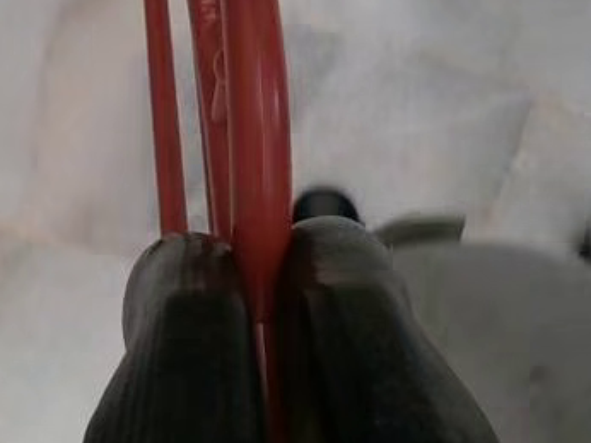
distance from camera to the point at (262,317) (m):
0.08
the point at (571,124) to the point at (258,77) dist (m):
0.63
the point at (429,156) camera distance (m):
0.65
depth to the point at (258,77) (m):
0.09
